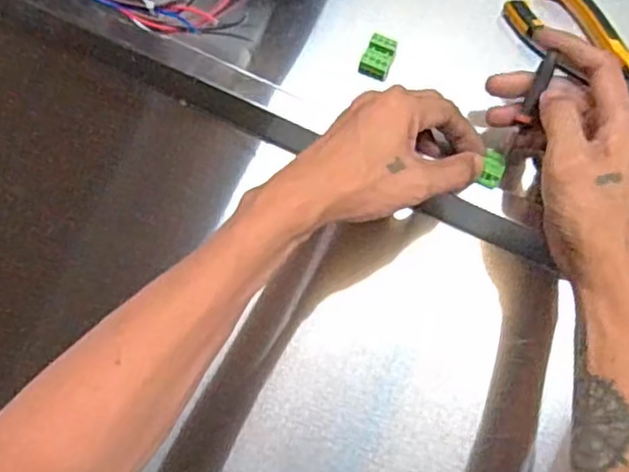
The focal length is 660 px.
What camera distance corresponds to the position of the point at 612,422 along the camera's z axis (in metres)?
0.373

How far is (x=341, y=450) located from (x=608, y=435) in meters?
0.217

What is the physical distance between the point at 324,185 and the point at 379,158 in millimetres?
40

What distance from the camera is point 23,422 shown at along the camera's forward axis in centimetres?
31.0

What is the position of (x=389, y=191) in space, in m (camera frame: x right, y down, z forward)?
(0.045, -0.027, 0.398)

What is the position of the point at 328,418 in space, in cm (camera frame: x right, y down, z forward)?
(1.1, 14.4, 52.5)

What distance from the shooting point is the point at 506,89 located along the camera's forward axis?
1.459 ft

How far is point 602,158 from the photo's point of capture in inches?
15.43

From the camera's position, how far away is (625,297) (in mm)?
387

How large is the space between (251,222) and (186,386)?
0.316 ft

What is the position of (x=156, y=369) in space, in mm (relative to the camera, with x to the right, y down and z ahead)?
(-80, 67, 335)

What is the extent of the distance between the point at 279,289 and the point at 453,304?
7.51 inches

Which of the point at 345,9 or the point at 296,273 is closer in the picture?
the point at 296,273

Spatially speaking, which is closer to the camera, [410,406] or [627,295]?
[627,295]

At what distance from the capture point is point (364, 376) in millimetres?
519

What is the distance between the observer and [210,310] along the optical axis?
1.174 feet

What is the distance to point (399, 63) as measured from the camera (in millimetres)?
1312

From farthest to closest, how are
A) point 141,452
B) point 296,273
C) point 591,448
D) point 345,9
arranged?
point 345,9 → point 296,273 → point 591,448 → point 141,452

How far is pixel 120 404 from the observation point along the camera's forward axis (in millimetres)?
321

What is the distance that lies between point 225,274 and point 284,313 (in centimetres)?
32.9

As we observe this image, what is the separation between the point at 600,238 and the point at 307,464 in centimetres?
28.6

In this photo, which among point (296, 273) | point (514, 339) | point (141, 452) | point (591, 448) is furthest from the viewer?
point (296, 273)

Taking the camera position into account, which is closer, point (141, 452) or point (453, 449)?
point (141, 452)
